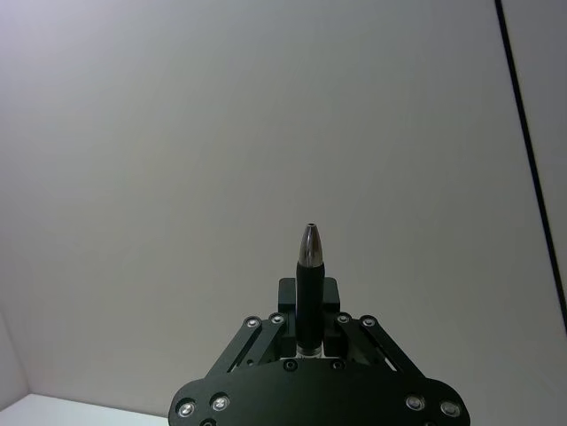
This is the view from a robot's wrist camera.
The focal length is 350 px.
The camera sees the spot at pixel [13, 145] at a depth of 55cm.
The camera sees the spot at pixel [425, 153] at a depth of 30cm.
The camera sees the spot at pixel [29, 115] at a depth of 52cm.
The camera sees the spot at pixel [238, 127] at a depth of 37cm.
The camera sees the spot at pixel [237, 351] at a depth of 14cm.
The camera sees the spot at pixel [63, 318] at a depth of 61cm.
